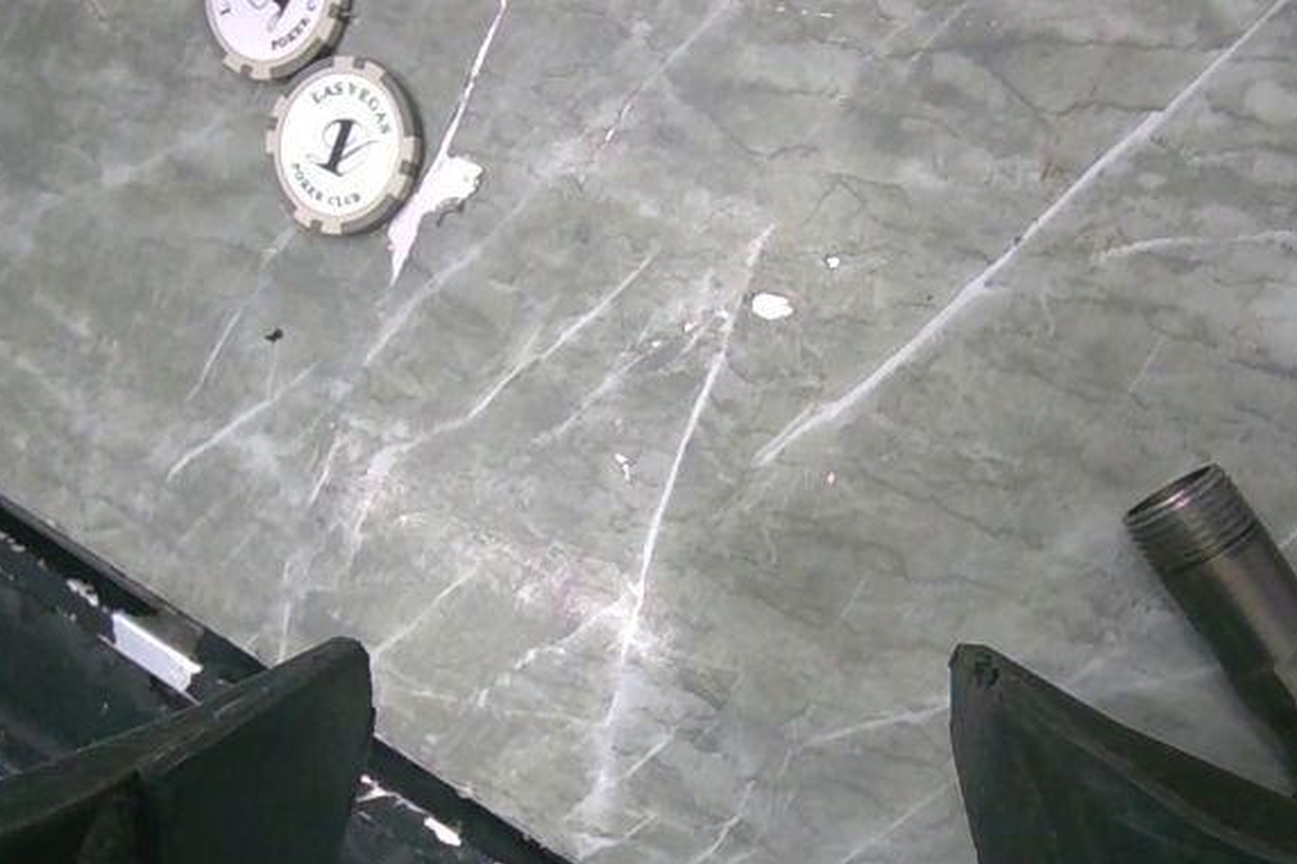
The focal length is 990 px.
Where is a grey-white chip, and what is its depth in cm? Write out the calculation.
Pixel: (345, 134)
Edges: (316, 67), (377, 225)
Size in pixels = √((377 - 316)² + (225 - 67)²) = 169 px
Actual size ≈ 4.0 cm
Distance from the camera = focal length × actual size / size in pixels = 990 × 4.0 / 169 = 23.4 cm
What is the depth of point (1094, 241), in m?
0.188
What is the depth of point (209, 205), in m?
0.240
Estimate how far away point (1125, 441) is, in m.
0.190
